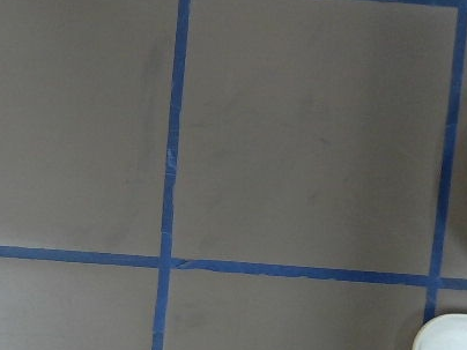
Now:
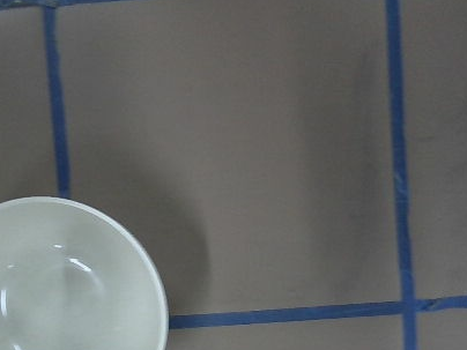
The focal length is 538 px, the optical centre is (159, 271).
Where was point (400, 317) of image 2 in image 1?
[157, 270]
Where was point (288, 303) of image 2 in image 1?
[66, 244]
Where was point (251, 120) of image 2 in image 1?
[54, 86]
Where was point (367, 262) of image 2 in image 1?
[135, 220]
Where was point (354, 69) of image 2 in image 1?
[144, 57]
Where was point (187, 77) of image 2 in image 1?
[5, 41]
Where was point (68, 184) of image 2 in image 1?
out of view
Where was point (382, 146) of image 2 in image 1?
[159, 125]
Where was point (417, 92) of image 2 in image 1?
[194, 85]
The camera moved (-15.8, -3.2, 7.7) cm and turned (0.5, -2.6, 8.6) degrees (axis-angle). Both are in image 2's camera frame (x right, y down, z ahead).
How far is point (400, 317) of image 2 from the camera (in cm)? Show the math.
Match in image 1: (157, 270)
Lens distortion: small
With the camera's turn undone = (157, 270) rotated by (-0.5, 2.6, -8.6) degrees = (182, 273)
Shift in x = 182 - 400 = -218 px
Pixels from centre = 182 - 159 = 23 px
Depth = (focal length * move right - pixels from centre * move ahead) / shift = (538 * (-15.8) - 23 * 7.7) / (-218) = (-8500.4 - 177.1) / (-218) = -8677.5 / (-218) = 39.8 cm
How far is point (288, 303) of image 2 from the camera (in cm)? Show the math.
Match in image 1: (66, 244)
Lens distortion: small
With the camera's turn undone = (66, 244) rotated by (-0.5, 2.6, -8.6) degrees = (88, 261)
Shift in x = 88 - 288 = -200 px
Pixels from centre = 88 - 159 = -71 px
Depth = (focal length * move right - pixels from centre * move ahead) / shift = (538 * (-15.8) - (-71) * 7.7) / (-200) = (-8500.4 - (-546.7)) / (-200) = -7953.7 / (-200) = 39.8 cm
